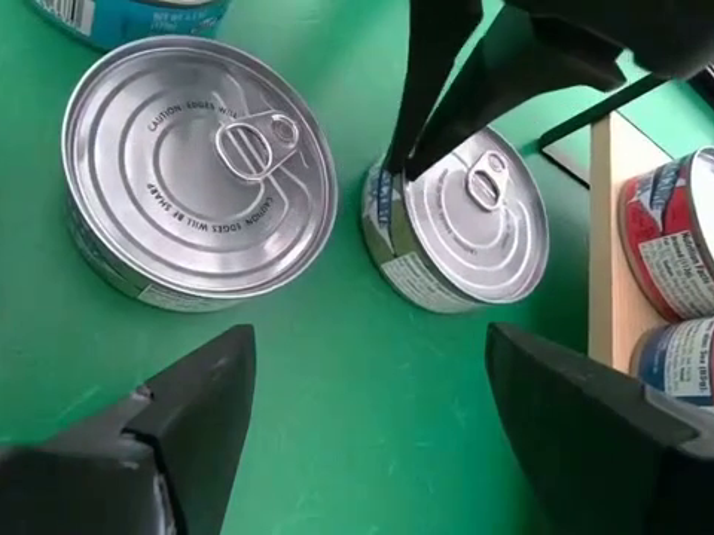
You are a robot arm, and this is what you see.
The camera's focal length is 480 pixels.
1. Is the surface at 336,40 less than 13 centimetres out from the lens?
A: Yes B: No
B
2. Depth estimate for the wide silver-lidded tin located at 201,170, please.
A: 14.4 centimetres B: 9.1 centimetres
A
3. Which object, the surface at 142,141 or the surface at 470,399, has more distance to the camera?
A: the surface at 142,141 B: the surface at 470,399
B
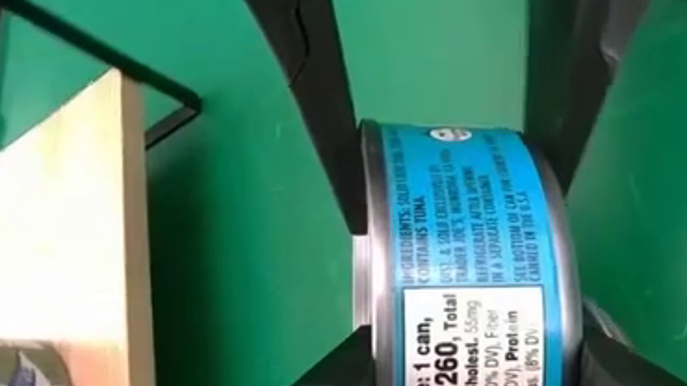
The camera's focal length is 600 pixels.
4. Is the blue tin located at 465,344 less than 20 centimetres out from the lens?
A: No B: Yes
B
5. Depth estimate for the surface at 316,78, please.
A: 11.6 centimetres B: 23.8 centimetres
A
6. Which object, the surface at 504,179 or the surface at 673,195, has more distance to the camera?
A: the surface at 673,195 B: the surface at 504,179
A
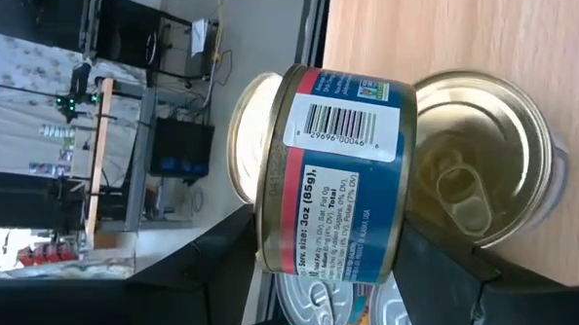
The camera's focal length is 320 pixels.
7. Is the blue-and-red tin located at 337,175 less than 20 centimetres out from the lens?
A: Yes B: No
A
8. Depth estimate for the gold-lidded tin located at 479,170, please.
A: 13.4 centimetres B: 19.1 centimetres C: 39.0 centimetres D: 27.3 centimetres
A
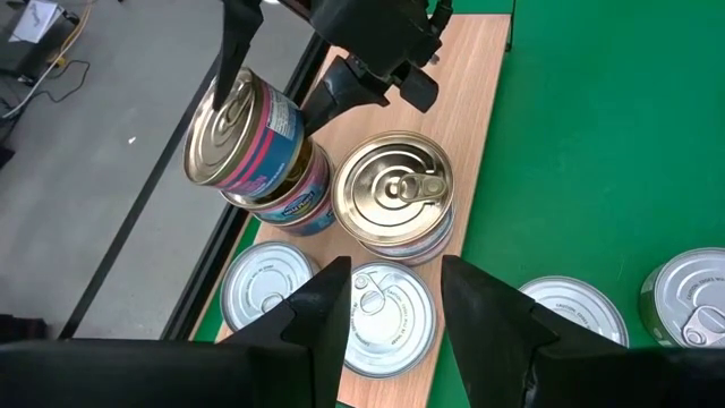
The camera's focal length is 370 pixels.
9. Is the silver tin located at 390,317 less than 17 centimetres out from the lens?
A: No B: Yes
A
10. Depth estimate for the shelf located at 470,84, please.
A: 36.2 centimetres B: 19.4 centimetres C: 67.3 centimetres
A
